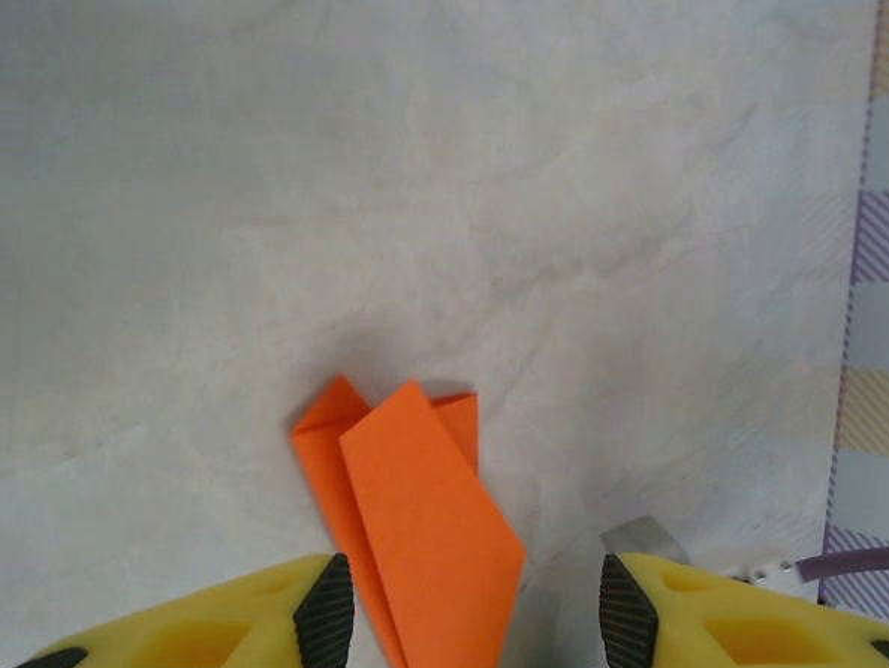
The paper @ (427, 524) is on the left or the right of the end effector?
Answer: Left, judging by the image.
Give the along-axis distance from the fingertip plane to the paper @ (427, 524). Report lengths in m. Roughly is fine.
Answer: 0.08 meters more.
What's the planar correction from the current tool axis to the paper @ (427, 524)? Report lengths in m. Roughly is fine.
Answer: You'd move 0.01 meters to the left and 0.06 meters down.
